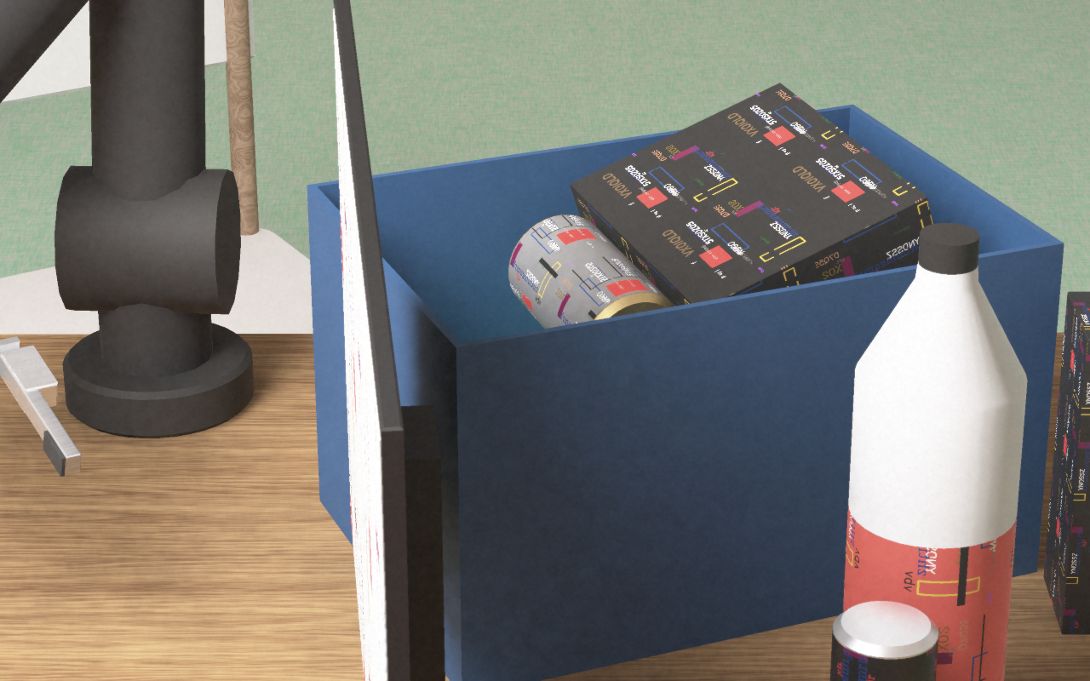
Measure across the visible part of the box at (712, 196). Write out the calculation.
Actual span ≈ 19.5 cm
Endpoints: (586, 218), (888, 167)
Span in pixels = √((888 − 586)² + (218 − 167)²) = 306 px
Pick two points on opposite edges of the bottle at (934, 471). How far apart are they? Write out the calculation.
Actual span ≈ 20.5 cm
Endpoints: (926, 615), (950, 223)
Span in pixels = √((950 − 926)² + (615 − 223)²) = 393 px
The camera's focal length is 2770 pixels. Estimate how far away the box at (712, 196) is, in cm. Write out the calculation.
Depth = focal length × actual span / span in pixels = 2770 × 19.5 / 306 = 176.5 cm
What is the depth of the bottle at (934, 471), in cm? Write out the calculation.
Depth = focal length × actual span / span in pixels = 2770 × 20.5 / 393 = 144.5 cm
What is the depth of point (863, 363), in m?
1.42
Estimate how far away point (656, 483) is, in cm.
157.3
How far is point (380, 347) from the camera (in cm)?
103.1
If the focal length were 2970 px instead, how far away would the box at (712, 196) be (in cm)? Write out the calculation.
Depth = focal length × actual span / span in pixels = 2970 × 19.5 / 306 = 189.3 cm
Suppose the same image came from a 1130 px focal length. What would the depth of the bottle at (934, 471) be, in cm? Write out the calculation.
Depth = focal length × actual span / span in pixels = 1130 × 20.5 / 393 = 58.9 cm
